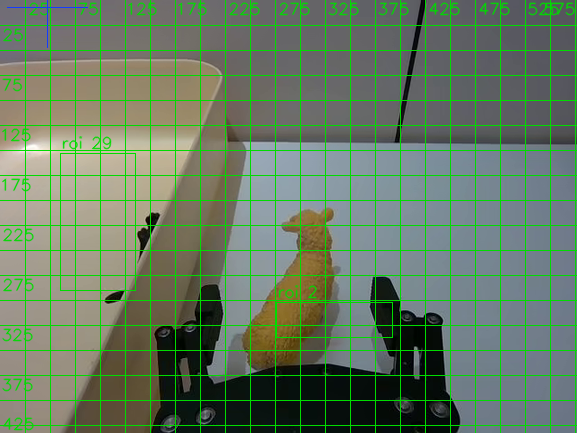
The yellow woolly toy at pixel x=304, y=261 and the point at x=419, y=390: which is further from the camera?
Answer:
The yellow woolly toy at pixel x=304, y=261.
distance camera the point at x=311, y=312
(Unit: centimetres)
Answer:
Roughly 16.8 cm.
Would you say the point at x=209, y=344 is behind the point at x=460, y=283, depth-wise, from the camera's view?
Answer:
No.
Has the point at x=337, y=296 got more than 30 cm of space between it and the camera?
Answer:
No.
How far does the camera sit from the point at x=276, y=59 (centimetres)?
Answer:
Roughly 31.6 cm.
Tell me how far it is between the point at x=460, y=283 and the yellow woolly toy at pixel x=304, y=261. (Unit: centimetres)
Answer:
Roughly 12.4 cm.
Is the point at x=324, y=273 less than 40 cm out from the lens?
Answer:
Yes.
